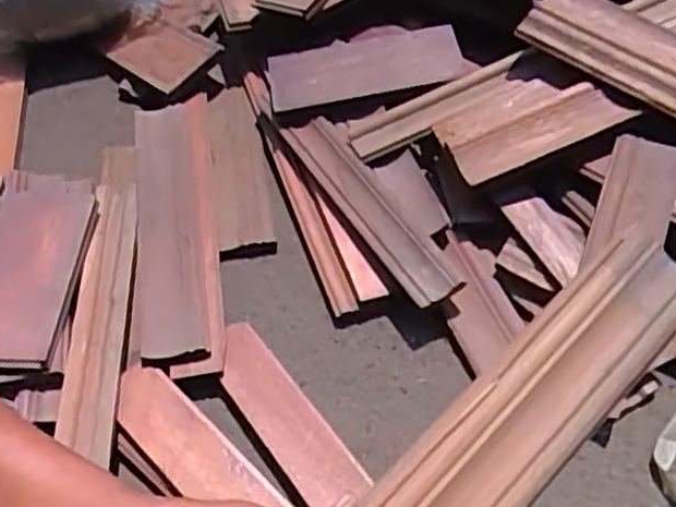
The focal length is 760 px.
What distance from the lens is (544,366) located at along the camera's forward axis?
0.42 metres

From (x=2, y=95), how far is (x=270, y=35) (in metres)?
0.37

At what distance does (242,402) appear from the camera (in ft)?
2.27

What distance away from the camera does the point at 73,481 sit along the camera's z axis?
40.1 centimetres

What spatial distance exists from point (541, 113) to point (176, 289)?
39.9cm

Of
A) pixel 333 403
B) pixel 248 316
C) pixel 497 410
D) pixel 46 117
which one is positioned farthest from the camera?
pixel 46 117

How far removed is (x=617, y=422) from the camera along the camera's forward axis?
68.8 cm

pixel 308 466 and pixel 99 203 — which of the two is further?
pixel 99 203

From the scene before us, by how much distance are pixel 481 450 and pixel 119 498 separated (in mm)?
192

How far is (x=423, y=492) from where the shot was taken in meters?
0.40

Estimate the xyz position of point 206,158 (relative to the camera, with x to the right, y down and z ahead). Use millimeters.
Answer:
(-147, -105, 843)

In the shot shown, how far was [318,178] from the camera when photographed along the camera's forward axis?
0.82 meters

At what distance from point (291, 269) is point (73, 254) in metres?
0.23

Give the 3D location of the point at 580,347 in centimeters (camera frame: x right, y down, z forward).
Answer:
(13.5, 5.2, 43.2)

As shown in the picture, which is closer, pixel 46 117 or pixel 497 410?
pixel 497 410

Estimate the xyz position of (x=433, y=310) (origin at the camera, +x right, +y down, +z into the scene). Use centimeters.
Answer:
(9.2, 5.5, 74.5)

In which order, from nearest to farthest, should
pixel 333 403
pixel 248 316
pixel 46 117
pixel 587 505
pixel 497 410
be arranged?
pixel 497 410, pixel 587 505, pixel 333 403, pixel 248 316, pixel 46 117

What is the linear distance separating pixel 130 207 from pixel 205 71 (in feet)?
0.86

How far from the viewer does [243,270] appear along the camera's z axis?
815 millimetres

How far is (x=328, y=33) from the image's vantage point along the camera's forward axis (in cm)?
92.7

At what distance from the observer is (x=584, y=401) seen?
430 millimetres

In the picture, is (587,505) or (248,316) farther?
(248,316)

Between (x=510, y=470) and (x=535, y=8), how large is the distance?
0.56 meters
